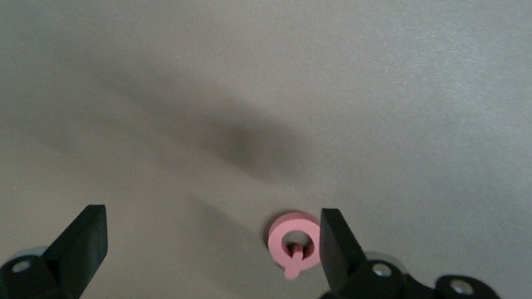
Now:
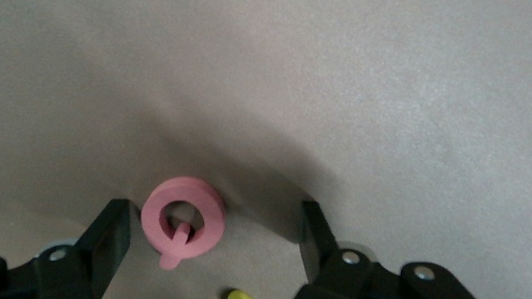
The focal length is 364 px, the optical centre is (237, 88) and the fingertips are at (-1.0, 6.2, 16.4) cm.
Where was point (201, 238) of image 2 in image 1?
[313, 254]
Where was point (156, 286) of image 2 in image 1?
[284, 292]
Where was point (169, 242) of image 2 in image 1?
[290, 259]
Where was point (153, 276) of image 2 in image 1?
[280, 285]
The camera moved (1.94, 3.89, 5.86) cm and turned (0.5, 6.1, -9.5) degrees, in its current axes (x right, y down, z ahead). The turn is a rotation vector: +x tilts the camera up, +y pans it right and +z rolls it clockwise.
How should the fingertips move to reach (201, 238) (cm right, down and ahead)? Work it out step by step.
Same point in image 1: (313, 254)
Lens distortion: small
Without the rotation = (313, 254) rotated by (-0.5, -6.1, 9.5) degrees = (245, 263)
Parallax in x = 245 - 201 = 44 px
Pixels from centre = 245 - 237 = 8 px
Depth = (focal length * move right - pixels from centre * move ahead) / parallax = (364 * 1.94 - 8 * 5.86) / 44 = (706.16 - 46.88) / 44 = 659.28 / 44 = 15.0 cm
Right of the camera = (x - centre x) * depth / focal length = (201 - 237) * 15.0 / 364 = -1.5 cm
Down from the camera = (y - centre y) * depth / focal length = (238 - 88) * 15.0 / 364 = 6.2 cm
From the fingertips = (right, down, depth) - fingertips = (-1.5, 6.2, 15.0) - (-1.0, 6.2, 16.4) = (-0.5, 0.0, -1.4) cm
Would the fingertips close on that exact spot? yes
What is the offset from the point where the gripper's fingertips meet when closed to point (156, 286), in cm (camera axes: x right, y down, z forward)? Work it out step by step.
Same point in image 1: (284, 292)
Lens distortion: small
Without the rotation = (284, 292) rotated by (-0.5, -6.1, 9.5) degrees = (211, 297)
Parallax in x = 211 - 156 = 55 px
Pixels from centre = 211 - 237 = -26 px
Depth = (focal length * move right - pixels from centre * move ahead) / parallax = (364 * 1.94 - (-26) * 5.86) / 55 = (706.16 - (-152.36)) / 55 = 858.52 / 55 = 15.6 cm
Right of the camera = (x - centre x) * depth / focal length = (156 - 237) * 15.6 / 364 = -3.5 cm
Down from the camera = (y - centre y) * depth / focal length = (286 - 88) * 15.6 / 364 = 8.5 cm
From the fingertips = (right, down, depth) - fingertips = (-3.5, 8.5, 15.6) - (-1.0, 6.2, 16.4) = (-2.5, 2.3, -0.8) cm
Would the fingertips close on that exact spot? no
